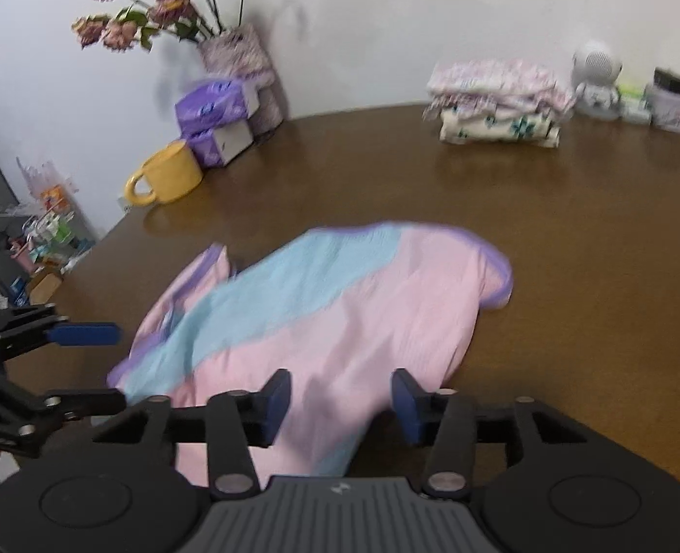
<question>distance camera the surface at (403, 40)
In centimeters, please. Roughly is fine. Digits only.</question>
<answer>58</answer>
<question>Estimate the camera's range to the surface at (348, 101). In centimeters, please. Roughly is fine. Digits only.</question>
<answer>71</answer>
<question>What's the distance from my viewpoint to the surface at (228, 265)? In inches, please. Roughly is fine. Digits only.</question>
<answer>14</answer>
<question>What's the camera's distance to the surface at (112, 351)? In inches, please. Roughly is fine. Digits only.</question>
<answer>13</answer>
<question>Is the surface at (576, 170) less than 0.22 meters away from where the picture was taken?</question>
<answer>No</answer>
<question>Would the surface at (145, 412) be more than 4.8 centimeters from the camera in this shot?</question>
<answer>Yes</answer>
